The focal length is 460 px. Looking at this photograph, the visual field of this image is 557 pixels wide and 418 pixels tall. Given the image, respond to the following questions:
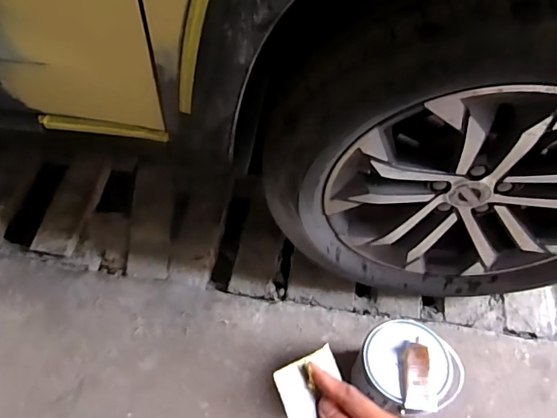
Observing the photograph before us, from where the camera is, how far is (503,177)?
0.807 metres

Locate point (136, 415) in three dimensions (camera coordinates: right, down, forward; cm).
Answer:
(-29.3, 42.6, 92.1)

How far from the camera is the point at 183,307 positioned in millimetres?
1042

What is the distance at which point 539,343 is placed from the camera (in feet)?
3.480

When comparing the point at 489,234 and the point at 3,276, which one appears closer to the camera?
the point at 489,234

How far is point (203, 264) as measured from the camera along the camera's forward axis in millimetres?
1179

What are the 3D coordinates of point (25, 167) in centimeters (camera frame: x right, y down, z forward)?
(-73.2, -11.9, 129.7)

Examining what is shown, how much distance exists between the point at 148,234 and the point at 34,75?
0.617m

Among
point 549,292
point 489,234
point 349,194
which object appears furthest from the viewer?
point 549,292

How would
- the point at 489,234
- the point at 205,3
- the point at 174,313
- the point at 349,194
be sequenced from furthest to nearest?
the point at 174,313, the point at 489,234, the point at 349,194, the point at 205,3

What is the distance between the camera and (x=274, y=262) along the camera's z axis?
1.220 meters

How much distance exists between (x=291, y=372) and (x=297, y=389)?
0.051 feet

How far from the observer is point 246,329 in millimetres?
1025

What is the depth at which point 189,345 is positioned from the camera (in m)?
0.992

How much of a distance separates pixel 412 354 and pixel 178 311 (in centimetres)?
51.5

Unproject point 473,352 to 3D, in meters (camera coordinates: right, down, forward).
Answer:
(0.419, 0.309, 1.006)

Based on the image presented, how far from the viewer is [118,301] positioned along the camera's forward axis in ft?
3.512

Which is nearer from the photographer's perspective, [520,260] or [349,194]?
[349,194]

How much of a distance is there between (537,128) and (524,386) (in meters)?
0.598

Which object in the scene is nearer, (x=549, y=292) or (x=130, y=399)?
(x=130, y=399)

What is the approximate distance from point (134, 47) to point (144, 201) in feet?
2.281

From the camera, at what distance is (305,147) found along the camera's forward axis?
0.737m

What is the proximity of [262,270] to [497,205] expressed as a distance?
0.577m
